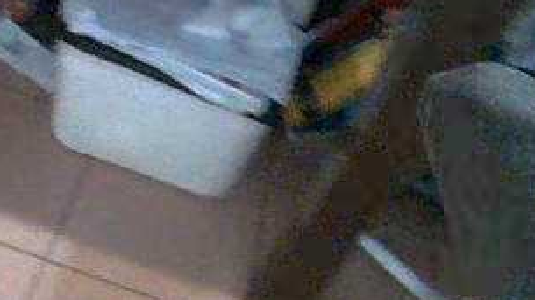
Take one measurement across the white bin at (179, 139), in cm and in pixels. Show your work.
True span ≈ 28.8 cm
Endpoints: (57, 92), (246, 165)
Span in the image = √((246 - 57)² + (165 - 92)²) = 203 px
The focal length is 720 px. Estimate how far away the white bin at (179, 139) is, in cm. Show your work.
Depth = focal length · true span / span in the image = 720 · 28.8 / 203 = 102.1 cm
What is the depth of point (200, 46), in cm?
93.7
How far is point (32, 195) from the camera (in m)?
1.011
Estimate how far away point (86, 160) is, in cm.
108.4
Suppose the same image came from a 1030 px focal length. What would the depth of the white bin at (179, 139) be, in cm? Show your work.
Depth = focal length · true span / span in the image = 1030 · 28.8 / 203 = 146.1 cm
